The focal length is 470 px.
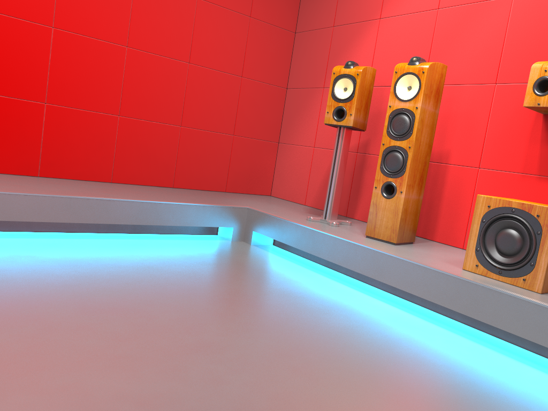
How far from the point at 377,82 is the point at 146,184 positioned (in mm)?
1927

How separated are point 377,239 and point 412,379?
49.4 inches

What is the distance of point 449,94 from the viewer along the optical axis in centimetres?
303

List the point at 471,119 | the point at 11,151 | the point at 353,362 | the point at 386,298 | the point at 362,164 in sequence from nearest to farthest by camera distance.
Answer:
the point at 353,362 < the point at 386,298 < the point at 471,119 < the point at 11,151 < the point at 362,164

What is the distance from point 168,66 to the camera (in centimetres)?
366

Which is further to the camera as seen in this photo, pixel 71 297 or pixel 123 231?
pixel 123 231

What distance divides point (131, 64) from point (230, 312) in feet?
7.64

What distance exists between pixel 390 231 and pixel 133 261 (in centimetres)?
141

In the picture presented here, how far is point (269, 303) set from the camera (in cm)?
209

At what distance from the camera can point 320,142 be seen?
3963 millimetres

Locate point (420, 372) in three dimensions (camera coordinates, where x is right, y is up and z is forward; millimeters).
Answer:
(496, -566, 1607)

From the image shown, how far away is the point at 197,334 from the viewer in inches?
64.6

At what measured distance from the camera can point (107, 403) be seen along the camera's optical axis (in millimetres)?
1152

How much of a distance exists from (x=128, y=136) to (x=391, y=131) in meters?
1.97

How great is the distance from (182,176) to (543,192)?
8.48 ft

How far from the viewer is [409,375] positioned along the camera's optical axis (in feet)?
5.16

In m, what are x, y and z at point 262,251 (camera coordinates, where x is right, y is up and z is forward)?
(-0.08, -0.31, 3.15)

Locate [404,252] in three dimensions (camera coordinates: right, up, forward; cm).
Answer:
(68, -24, 247)

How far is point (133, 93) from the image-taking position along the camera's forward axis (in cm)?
353

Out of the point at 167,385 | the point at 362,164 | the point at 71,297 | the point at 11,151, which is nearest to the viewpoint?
the point at 167,385

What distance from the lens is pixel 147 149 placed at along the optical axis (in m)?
3.67

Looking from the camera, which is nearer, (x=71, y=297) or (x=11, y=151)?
(x=71, y=297)
